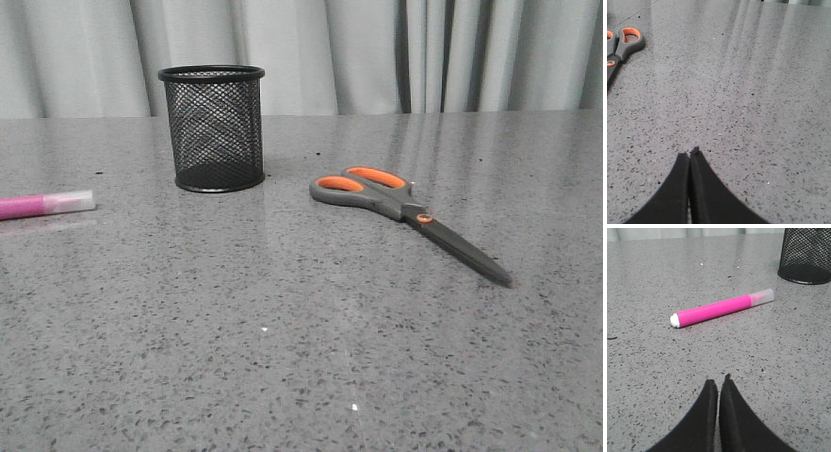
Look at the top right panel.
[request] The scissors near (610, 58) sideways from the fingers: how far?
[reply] 9.6 centimeters left.
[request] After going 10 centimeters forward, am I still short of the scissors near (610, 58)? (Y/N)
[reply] Y.
